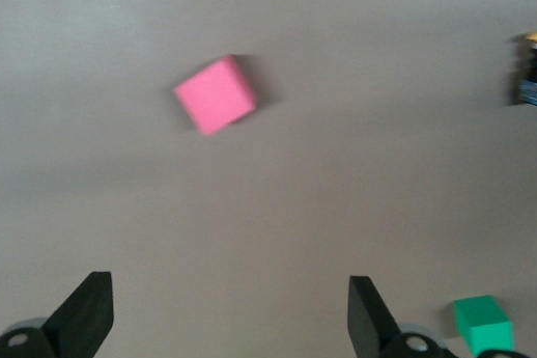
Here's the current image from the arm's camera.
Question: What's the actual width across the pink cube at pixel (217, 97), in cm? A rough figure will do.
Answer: Approximately 7 cm.

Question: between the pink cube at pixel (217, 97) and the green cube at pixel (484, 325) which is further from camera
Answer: The green cube.

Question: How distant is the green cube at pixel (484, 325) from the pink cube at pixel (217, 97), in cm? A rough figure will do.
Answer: Approximately 44 cm.

